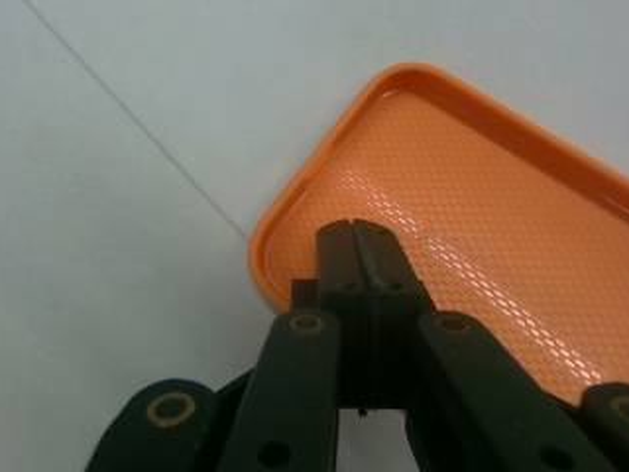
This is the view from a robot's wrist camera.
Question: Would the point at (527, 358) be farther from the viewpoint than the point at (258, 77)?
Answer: no

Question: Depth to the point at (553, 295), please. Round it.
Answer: 11 centimetres

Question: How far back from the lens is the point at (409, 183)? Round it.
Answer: 12 centimetres

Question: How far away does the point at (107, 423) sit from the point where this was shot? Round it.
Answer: 11 centimetres

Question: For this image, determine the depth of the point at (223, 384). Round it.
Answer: 11 centimetres

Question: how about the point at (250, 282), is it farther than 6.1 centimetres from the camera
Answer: yes

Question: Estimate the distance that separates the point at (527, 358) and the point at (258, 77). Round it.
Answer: 11 centimetres

